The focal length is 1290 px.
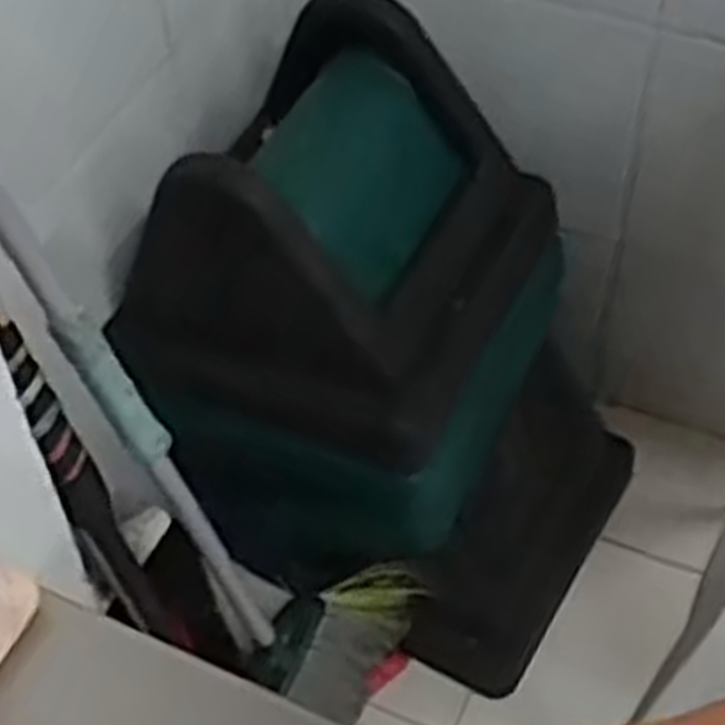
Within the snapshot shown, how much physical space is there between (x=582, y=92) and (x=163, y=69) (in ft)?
1.50

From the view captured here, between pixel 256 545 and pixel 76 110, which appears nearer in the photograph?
pixel 76 110

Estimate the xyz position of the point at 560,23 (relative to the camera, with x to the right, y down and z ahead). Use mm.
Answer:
(200, -343, 1294)

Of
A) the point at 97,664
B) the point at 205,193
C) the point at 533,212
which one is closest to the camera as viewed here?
the point at 97,664

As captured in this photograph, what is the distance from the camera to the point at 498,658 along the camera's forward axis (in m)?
1.44

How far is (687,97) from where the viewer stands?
4.421 ft

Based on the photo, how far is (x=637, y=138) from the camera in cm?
145.5

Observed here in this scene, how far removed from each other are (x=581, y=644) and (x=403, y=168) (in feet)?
1.89

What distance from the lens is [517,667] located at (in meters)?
1.45

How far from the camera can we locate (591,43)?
130.3cm

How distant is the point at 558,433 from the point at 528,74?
421mm

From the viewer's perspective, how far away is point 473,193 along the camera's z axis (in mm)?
1362

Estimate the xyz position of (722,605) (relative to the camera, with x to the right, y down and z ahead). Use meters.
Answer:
(0.278, 0.188, 0.990)

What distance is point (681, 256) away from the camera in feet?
4.74

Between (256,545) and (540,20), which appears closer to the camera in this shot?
(540,20)

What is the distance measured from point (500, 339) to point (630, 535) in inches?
11.46

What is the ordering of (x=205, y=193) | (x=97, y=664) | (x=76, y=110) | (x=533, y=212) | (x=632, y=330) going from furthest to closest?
(x=632, y=330)
(x=533, y=212)
(x=76, y=110)
(x=205, y=193)
(x=97, y=664)

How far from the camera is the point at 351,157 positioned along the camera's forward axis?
1348 mm

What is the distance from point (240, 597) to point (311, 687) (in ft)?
0.66

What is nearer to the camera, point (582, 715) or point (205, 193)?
point (205, 193)

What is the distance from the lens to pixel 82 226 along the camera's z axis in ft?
4.18

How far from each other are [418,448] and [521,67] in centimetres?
45.4

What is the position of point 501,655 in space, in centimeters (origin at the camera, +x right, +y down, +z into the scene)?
(15.7, 32.8, 144.1)
